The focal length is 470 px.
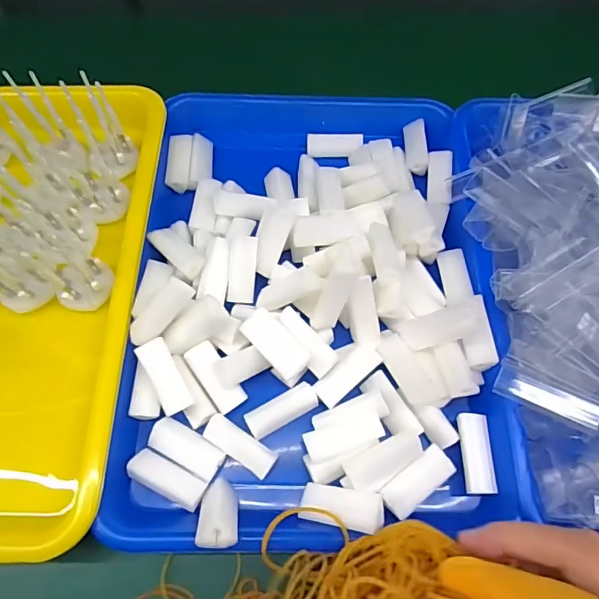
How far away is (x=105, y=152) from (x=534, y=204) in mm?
310

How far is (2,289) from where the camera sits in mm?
305

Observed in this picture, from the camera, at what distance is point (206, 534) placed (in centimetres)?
23.6

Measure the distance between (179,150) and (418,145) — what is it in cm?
19.2

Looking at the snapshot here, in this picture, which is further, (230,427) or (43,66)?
(43,66)

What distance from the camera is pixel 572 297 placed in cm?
28.9

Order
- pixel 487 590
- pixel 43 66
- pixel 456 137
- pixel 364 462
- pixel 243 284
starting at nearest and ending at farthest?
pixel 487 590
pixel 364 462
pixel 243 284
pixel 456 137
pixel 43 66

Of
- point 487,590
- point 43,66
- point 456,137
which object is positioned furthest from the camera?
point 43,66

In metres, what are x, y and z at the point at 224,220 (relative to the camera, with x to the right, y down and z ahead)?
(-0.056, -0.059, 0.351)

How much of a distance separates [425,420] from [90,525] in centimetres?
19.8

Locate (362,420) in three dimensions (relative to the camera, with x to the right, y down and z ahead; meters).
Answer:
(0.037, 0.071, 0.278)

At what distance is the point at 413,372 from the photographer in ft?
0.953

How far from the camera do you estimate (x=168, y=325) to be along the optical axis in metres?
0.299

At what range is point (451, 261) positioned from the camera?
0.336m

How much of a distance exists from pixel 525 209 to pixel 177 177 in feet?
0.833

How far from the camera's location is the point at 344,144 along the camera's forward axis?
388 mm

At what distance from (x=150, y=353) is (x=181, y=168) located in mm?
158

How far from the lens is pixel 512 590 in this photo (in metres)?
0.190

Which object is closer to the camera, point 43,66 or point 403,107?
point 403,107

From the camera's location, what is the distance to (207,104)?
38.7 centimetres

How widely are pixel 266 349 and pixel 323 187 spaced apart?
0.132 metres

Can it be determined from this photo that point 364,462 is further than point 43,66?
No

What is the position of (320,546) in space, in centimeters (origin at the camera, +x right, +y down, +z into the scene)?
(1.1, 13.8, 26.3)
